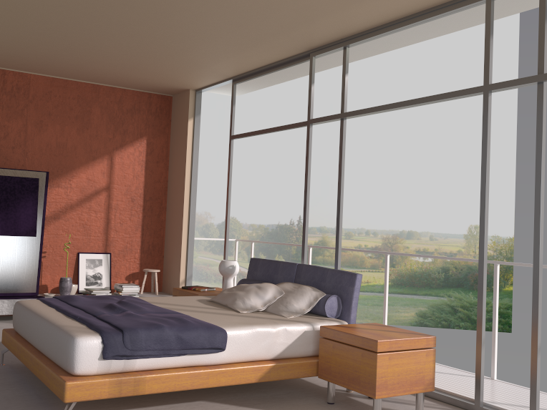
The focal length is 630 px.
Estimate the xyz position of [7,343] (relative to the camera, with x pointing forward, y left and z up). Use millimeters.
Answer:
(5195, 2192, -1145)

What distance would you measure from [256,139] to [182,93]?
16867mm

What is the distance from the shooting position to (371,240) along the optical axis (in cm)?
2523

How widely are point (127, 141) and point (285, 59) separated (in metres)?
2.99

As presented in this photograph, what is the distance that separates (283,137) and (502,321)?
36.3 feet

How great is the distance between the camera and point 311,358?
16.0 ft

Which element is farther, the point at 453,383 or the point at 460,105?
the point at 460,105

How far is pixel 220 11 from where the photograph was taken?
5.55 m

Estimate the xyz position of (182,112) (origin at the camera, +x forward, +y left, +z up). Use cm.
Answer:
(898, 129, 131)

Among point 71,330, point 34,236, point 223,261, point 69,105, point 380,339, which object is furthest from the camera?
point 69,105

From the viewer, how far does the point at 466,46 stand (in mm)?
25139

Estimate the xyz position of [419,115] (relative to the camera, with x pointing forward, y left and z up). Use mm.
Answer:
(25219, -5757, 3542)

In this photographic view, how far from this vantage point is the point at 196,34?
6.25m

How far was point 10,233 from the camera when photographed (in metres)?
7.63

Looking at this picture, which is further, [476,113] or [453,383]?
[476,113]

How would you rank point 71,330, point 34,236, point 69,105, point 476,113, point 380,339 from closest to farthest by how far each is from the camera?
point 71,330 < point 380,339 < point 34,236 < point 69,105 < point 476,113

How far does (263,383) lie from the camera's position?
5.26m

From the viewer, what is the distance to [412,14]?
5436 millimetres

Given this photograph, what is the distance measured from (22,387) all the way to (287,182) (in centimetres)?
2120

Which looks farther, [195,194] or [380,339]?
[195,194]

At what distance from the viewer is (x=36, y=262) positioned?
307 inches

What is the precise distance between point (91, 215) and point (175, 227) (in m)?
1.16

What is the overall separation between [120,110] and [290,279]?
13.8 feet
